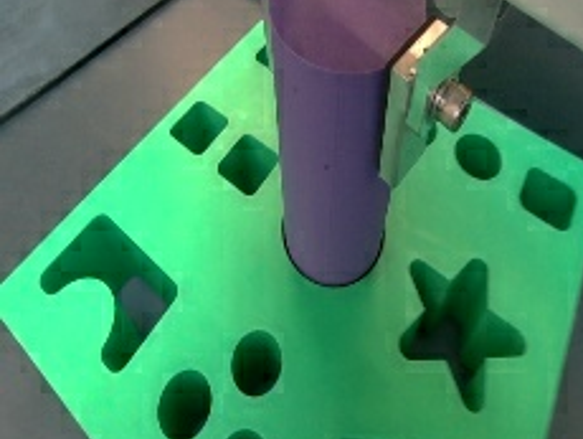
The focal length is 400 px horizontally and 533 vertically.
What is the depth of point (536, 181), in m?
0.222
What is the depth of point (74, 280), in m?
0.203
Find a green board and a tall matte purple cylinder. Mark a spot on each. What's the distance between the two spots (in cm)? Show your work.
Green board: at (171, 313), depth ≈ 17.7 cm
Tall matte purple cylinder: at (338, 19), depth ≈ 11.9 cm
Gap across the image ≈ 10.8 cm
Depth gap = 17.7 - 11.9 = 5.8 cm
Straight-line distance = √(gap across the image² + depth gap²) = √(10.8² + 5.8²) = 12.3 cm
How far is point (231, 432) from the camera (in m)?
0.154
